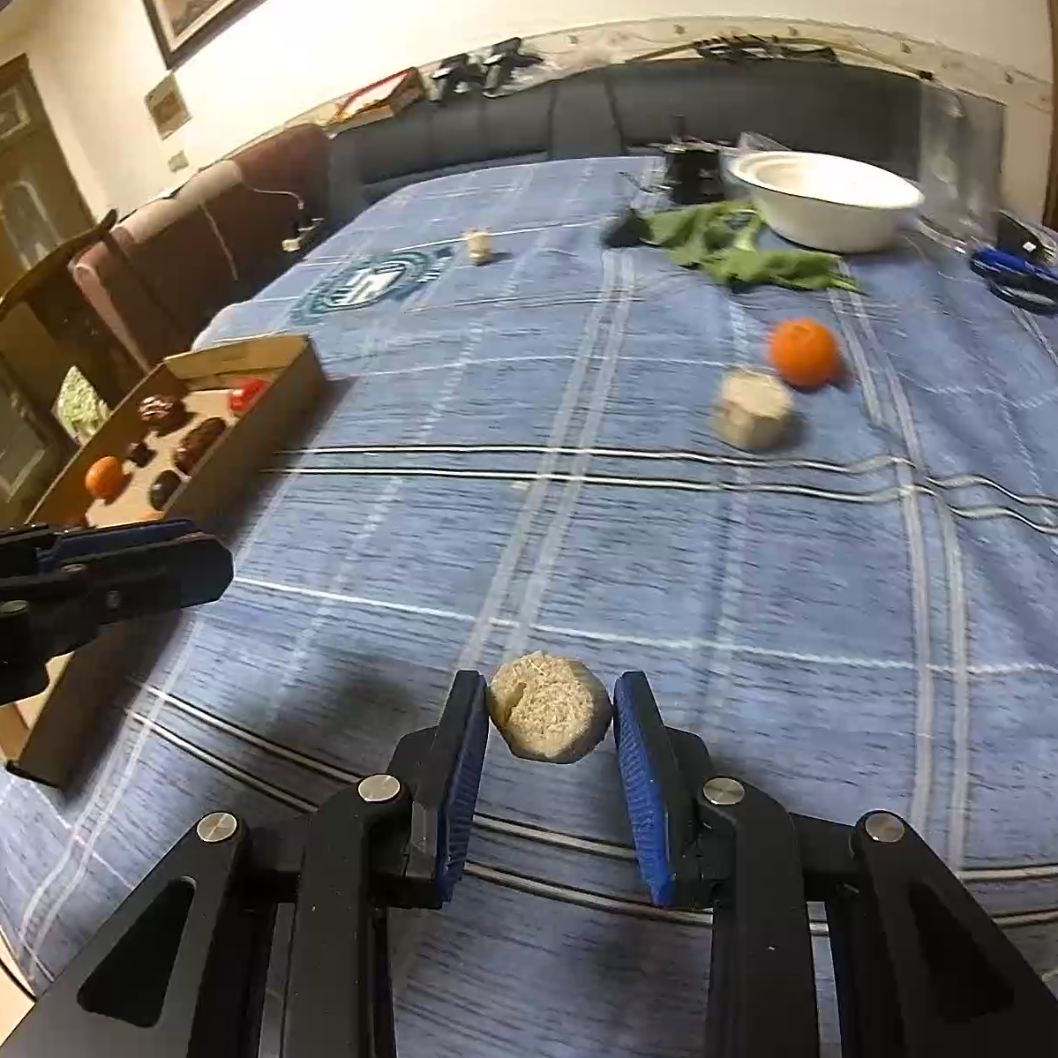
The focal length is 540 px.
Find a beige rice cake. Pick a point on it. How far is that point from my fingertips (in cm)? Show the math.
Where the fingertips would meet: at (547, 696), depth ≈ 12.9 cm
Beige rice cake: at (549, 706), depth ≈ 11.3 cm
Forward = object depth - fingertip depth = 11.3 - 12.9 = -1.6 cm
Right of the fingertips ≈ 0.0 cm
Down from the fingertips ≈ -0.2 cm
Straight-line distance = √(forward² + right² + down²) = √((-1.6)² + 0.0² + (-0.2)²) = 1.6 cm
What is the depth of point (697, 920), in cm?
11.5
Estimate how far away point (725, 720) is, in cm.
14.9
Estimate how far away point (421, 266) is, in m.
0.417
